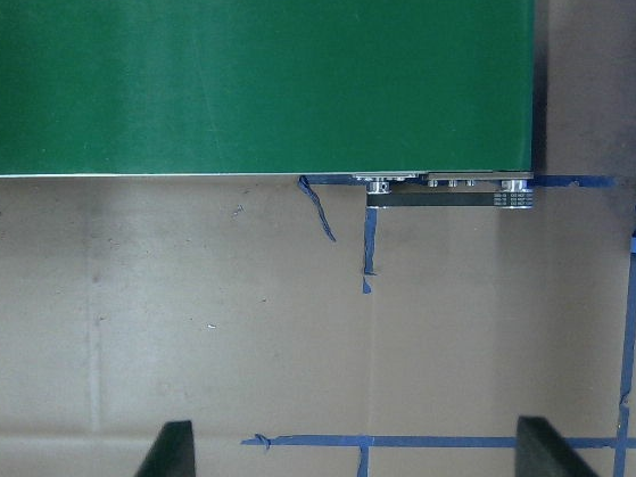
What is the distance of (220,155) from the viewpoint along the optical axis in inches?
15.49

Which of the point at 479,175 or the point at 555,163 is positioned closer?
the point at 479,175

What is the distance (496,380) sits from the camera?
1.584 feet

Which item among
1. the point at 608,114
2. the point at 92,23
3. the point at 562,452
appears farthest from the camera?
the point at 608,114

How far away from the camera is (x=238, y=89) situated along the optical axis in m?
0.391

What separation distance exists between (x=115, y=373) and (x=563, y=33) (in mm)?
497

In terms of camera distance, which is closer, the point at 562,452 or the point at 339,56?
the point at 562,452

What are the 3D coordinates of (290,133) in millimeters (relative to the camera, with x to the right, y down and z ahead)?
(-20, -78, 393)

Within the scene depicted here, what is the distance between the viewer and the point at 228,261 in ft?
1.548

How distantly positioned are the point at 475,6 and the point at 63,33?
0.302m

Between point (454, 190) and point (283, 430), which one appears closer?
point (454, 190)

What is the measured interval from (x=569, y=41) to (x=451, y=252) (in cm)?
20.7

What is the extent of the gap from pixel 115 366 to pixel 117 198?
152 millimetres

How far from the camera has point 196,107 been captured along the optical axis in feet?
1.285

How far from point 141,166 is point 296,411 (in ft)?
0.841

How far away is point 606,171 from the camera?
467mm

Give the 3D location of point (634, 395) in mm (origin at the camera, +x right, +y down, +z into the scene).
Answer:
(290, 144, 485)

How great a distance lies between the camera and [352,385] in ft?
1.583

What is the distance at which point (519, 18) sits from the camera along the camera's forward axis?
38.8cm

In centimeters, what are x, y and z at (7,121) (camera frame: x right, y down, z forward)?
(-23.1, -8.7, 39.0)

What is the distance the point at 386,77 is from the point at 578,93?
189mm

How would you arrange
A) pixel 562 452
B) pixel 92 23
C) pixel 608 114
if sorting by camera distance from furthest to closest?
pixel 608 114 → pixel 92 23 → pixel 562 452

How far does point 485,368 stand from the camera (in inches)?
18.96
